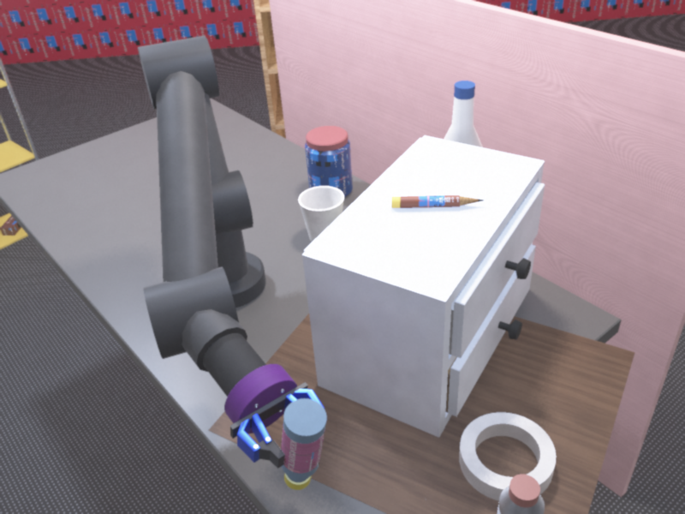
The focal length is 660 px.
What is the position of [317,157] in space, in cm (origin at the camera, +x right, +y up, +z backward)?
(-4.7, 18.6, -123.2)

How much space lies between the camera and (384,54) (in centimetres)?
147.7

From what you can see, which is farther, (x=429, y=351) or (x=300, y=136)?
(x=300, y=136)

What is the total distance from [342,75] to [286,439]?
1153mm

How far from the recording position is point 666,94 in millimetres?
1019

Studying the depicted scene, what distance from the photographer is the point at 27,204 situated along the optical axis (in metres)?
1.352

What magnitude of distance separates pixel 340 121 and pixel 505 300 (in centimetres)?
94.7

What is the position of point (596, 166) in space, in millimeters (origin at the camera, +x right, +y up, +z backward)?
(451, 160, -1173)

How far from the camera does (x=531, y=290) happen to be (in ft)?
3.438

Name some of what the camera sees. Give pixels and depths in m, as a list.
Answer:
- marker (431, 201): 0.832 m
- bottle (302, 441): 0.651 m
- jar (329, 158): 1.230 m

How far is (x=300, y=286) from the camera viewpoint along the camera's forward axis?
109.0cm

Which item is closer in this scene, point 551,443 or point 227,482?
point 551,443

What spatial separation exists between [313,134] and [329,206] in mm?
153

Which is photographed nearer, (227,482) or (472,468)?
(472,468)

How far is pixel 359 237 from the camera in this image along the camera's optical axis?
2.622 feet

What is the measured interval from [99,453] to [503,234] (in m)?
1.305

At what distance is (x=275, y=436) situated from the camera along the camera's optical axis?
2.792ft

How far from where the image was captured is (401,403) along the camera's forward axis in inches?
32.94
